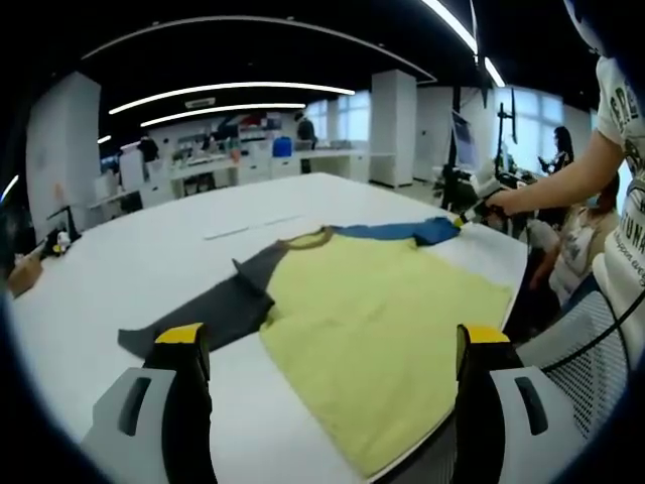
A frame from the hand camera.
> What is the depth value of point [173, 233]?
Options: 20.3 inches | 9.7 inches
20.3 inches
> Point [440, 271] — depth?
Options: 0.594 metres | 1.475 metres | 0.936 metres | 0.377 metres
0.377 metres
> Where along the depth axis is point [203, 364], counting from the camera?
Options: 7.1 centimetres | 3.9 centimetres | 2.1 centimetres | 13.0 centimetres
7.1 centimetres
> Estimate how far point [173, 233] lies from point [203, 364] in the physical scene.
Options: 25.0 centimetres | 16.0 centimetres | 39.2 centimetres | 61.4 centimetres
61.4 centimetres
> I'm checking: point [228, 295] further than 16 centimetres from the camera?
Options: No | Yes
Yes
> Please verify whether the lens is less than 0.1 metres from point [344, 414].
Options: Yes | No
No
